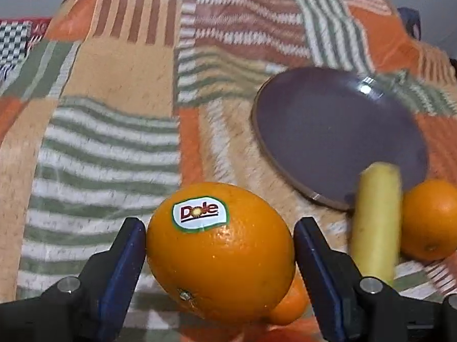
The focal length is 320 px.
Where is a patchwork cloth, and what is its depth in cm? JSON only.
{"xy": [125, 103], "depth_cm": 30.8}
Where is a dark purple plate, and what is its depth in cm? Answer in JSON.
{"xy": [321, 124], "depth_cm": 31.0}
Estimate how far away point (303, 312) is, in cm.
18.2
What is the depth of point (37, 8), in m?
1.11
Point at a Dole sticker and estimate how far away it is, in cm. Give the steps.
Pixel: (199, 214)
Opposite edges: (172, 219), (226, 208)
Size in the image = sqrt((226 - 172)^2 + (219 - 208)^2) = 55 px
True size ≈ 1.8 cm
Depth = focal length * true size / size in the image = 320 * 1.8 / 55 = 10.5 cm
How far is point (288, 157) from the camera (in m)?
0.27
